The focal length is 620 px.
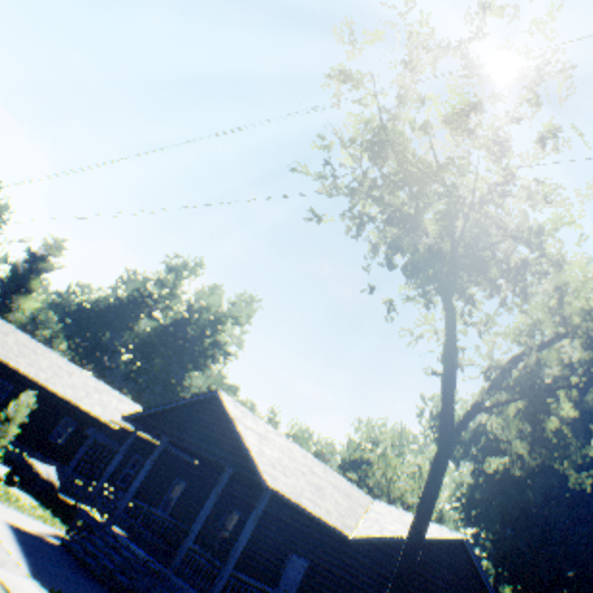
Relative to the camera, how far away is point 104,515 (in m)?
27.9

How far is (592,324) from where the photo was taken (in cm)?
1897

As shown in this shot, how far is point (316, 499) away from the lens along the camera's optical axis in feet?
78.8

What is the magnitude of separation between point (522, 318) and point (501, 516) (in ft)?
70.0

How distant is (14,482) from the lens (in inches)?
1313

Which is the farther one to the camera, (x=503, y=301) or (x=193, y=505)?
(x=193, y=505)

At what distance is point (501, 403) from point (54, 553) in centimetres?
1532

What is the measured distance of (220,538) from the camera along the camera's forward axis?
33.1m

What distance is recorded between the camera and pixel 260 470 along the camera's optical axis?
2190cm

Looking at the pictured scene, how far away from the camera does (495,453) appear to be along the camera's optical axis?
42.8 m

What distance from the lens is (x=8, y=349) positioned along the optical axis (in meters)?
45.5

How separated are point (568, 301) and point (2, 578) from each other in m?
16.0

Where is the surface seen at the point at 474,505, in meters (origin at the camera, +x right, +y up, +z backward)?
(13.66, -14.98, -48.03)

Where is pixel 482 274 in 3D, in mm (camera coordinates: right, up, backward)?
(6540, 813, -20900)

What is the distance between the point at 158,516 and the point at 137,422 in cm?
620

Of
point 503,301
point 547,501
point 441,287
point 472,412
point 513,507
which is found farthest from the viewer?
point 547,501

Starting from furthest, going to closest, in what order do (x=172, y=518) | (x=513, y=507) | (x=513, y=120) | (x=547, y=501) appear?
(x=547, y=501)
(x=513, y=507)
(x=172, y=518)
(x=513, y=120)

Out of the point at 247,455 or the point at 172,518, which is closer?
the point at 247,455

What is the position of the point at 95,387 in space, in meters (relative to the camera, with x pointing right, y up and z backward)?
(-14.13, -5.96, -51.58)

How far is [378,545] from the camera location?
82.6ft

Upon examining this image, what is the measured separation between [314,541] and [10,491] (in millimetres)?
13925

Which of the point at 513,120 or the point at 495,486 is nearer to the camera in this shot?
the point at 513,120

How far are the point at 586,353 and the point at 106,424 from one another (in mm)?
35347
